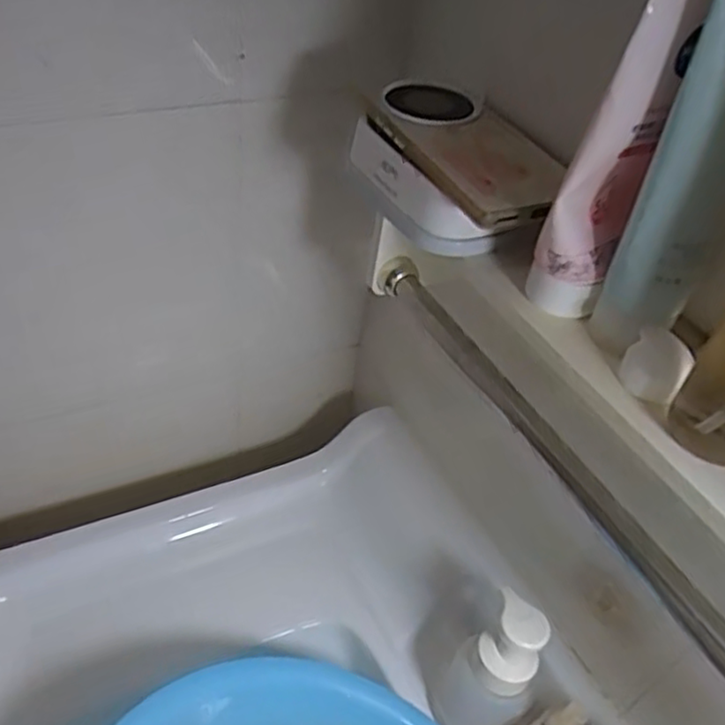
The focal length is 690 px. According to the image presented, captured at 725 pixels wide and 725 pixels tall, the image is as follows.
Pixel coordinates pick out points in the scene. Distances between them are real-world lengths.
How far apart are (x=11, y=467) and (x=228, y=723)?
346 mm

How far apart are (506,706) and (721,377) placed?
1.148 feet

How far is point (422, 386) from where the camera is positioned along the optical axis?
2.836 ft

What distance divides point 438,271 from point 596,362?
203mm

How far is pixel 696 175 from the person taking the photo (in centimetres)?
30.4

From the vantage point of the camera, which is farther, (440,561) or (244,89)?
(440,561)

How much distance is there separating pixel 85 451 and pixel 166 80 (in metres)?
0.400

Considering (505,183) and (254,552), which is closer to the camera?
(505,183)

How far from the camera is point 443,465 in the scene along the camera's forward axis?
0.705 meters

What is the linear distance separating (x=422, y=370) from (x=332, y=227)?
256 millimetres

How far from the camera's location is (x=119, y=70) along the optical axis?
1.671 feet

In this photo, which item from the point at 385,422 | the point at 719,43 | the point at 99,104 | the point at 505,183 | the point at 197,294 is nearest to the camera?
the point at 719,43

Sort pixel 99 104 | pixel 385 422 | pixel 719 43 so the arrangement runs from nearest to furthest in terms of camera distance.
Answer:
pixel 719 43 → pixel 99 104 → pixel 385 422

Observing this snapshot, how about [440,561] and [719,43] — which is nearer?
[719,43]

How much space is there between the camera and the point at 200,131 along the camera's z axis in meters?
0.542

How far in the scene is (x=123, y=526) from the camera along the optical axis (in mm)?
665

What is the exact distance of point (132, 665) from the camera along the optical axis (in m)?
0.602

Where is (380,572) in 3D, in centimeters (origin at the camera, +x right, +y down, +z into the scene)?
(1.7, 20.5, 67.7)

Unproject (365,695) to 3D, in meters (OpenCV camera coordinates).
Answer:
(0.002, 0.270, 0.558)

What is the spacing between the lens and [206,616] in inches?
25.45

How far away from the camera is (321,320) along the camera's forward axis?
2.495ft

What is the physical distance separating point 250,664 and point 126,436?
310mm

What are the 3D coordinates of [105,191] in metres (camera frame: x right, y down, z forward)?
(-0.203, -0.135, 0.534)
